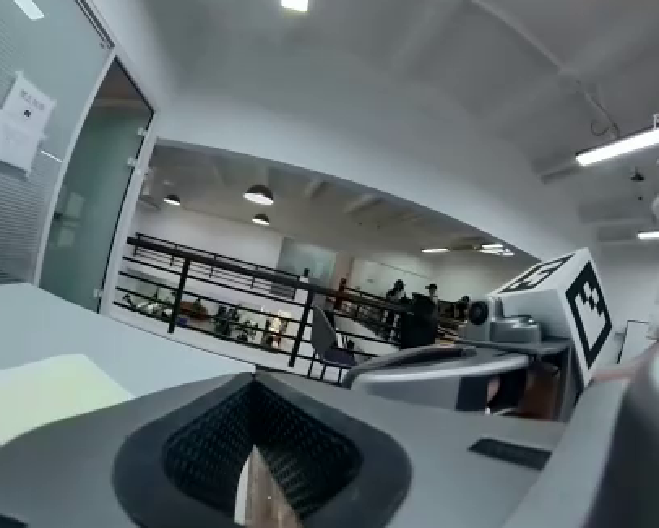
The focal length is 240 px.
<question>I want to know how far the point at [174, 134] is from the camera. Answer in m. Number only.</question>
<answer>1.958</answer>
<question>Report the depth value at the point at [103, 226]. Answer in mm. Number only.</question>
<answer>1542</answer>
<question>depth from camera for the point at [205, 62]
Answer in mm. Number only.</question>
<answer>2016</answer>
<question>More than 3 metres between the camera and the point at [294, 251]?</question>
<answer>Yes.</answer>
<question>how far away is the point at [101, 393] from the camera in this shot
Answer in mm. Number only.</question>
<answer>252</answer>
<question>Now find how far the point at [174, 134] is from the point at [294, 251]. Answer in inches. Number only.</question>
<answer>107.4</answer>
